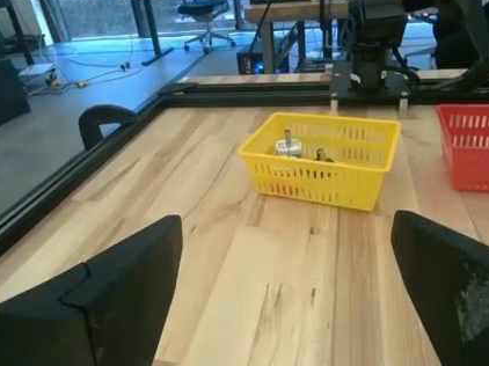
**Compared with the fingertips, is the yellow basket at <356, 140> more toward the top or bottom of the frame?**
Top

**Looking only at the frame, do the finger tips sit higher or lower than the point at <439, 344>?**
Higher

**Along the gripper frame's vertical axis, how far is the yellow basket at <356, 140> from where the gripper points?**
Down: 7.4 centimeters

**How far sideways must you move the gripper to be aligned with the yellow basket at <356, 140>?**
Right: 10.6 centimeters

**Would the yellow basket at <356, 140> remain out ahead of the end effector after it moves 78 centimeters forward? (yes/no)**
No

